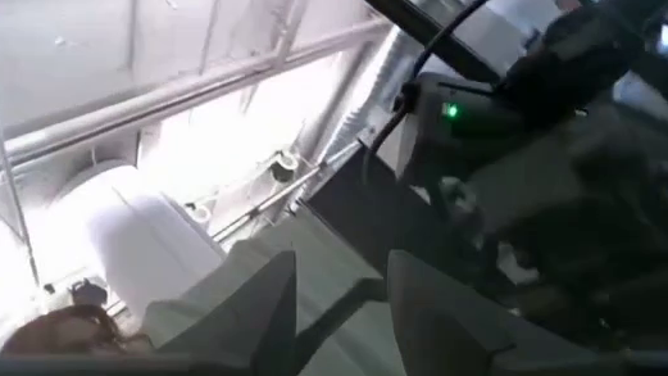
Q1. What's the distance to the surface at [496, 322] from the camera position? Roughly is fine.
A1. 7 cm

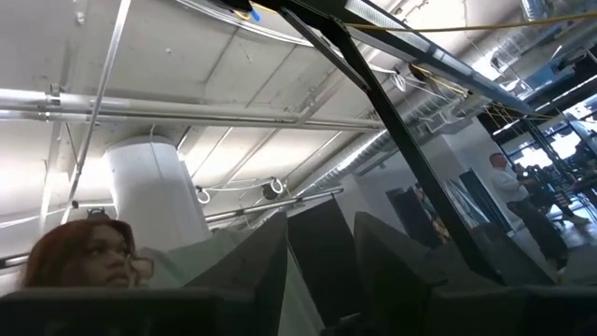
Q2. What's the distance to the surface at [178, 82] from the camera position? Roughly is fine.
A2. 286 cm

